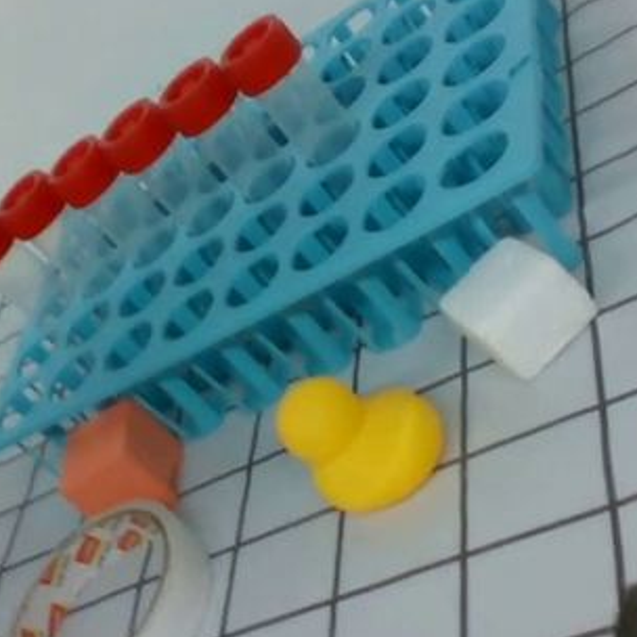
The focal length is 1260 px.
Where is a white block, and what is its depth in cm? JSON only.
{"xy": [516, 304], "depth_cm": 40.7}
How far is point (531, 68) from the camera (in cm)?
44.5
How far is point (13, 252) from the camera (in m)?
0.58
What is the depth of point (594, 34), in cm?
53.0
